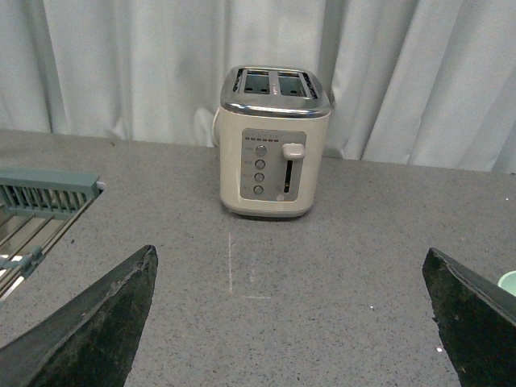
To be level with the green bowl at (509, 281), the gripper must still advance 186 mm.
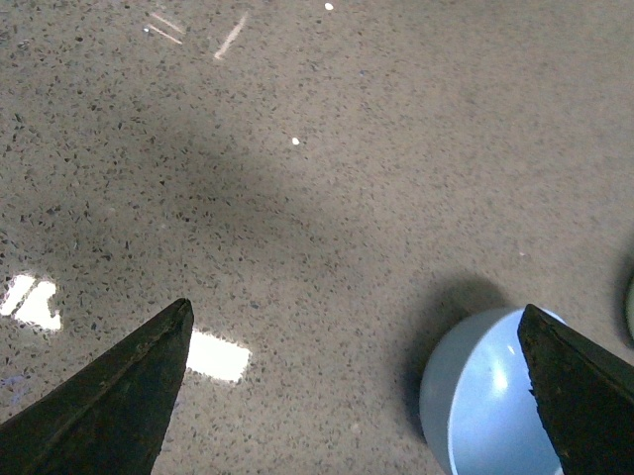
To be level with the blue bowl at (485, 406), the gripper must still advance 116 mm.
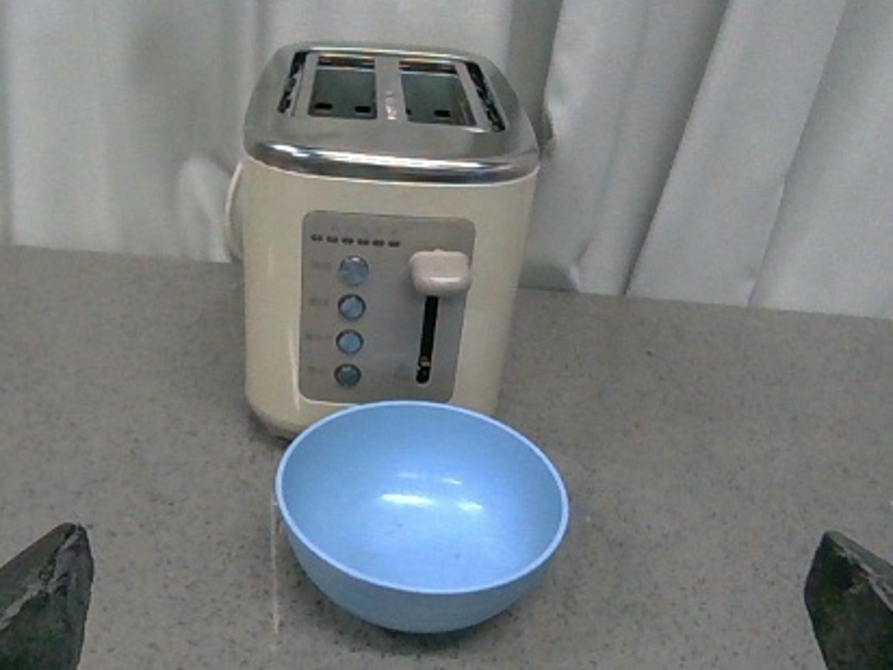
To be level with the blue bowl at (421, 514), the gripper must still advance 289 mm.
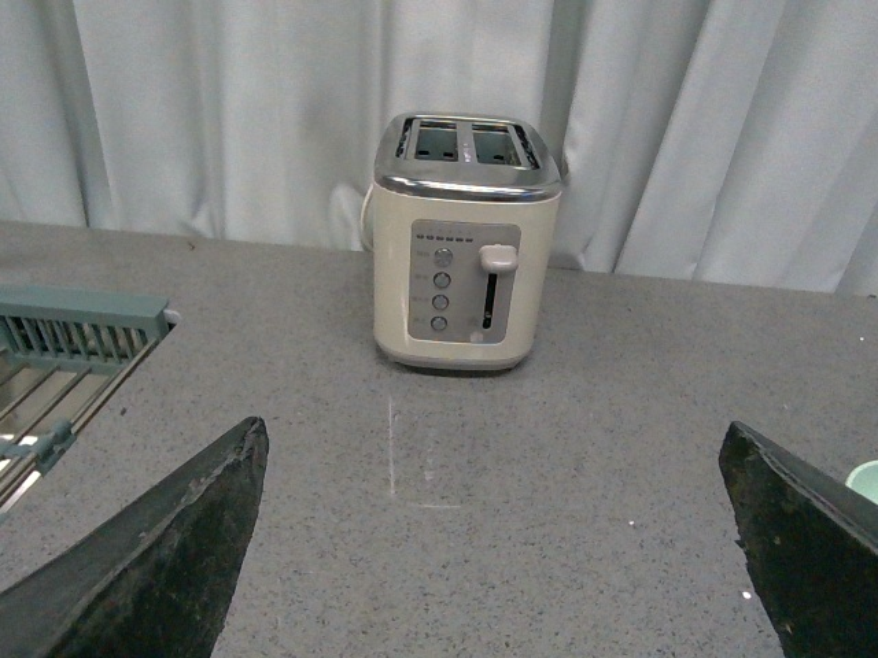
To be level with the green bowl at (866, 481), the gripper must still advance 184 mm.
